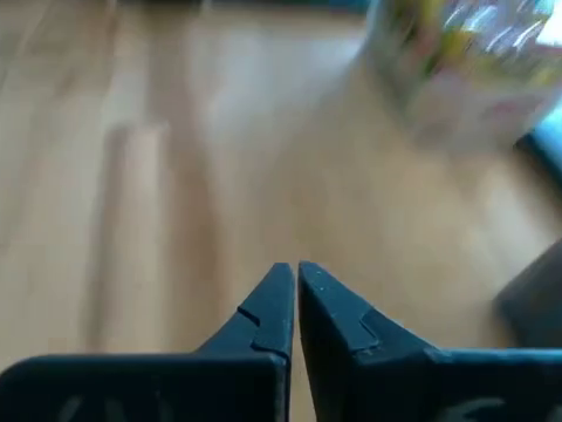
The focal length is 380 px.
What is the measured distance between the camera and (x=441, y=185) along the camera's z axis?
35.9 centimetres

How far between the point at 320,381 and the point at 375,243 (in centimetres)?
23.2

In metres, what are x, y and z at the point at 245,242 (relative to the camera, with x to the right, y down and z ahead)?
(-0.026, 0.023, 0.277)

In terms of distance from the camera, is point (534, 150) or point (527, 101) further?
point (534, 150)

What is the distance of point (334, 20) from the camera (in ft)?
1.672

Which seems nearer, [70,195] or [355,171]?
[70,195]

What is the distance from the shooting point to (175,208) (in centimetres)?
28.1

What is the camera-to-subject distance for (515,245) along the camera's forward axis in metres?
0.332

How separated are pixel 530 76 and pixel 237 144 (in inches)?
10.04

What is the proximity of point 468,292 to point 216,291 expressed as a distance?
0.623 ft

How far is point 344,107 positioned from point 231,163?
0.151 meters

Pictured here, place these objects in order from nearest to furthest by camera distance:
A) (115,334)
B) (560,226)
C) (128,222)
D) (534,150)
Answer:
1. (115,334)
2. (128,222)
3. (560,226)
4. (534,150)

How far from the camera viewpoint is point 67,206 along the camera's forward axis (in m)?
0.261

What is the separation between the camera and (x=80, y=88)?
1.096ft

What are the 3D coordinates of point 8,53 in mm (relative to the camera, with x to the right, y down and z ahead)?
(-256, -148, 342)

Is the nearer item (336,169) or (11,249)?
(11,249)

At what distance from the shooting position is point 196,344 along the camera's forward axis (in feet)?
0.742

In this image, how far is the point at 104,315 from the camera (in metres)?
0.224

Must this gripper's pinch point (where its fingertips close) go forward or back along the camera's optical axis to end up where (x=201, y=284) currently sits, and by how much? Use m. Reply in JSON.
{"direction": "forward", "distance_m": 0.141}

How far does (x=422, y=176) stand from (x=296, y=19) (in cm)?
27.5

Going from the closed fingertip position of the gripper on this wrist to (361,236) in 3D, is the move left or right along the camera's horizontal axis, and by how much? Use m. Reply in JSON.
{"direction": "right", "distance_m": 0.058}

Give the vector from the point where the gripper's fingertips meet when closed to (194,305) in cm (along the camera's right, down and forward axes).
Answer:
(-6.0, 4.1, 13.1)

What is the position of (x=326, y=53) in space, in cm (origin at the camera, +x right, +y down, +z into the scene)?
(5.3, -18.8, 45.7)

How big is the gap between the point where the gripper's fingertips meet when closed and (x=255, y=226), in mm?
179

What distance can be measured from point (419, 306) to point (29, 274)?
262 millimetres

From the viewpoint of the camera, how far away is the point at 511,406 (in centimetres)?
3.7

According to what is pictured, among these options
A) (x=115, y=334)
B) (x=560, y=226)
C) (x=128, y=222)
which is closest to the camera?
(x=115, y=334)
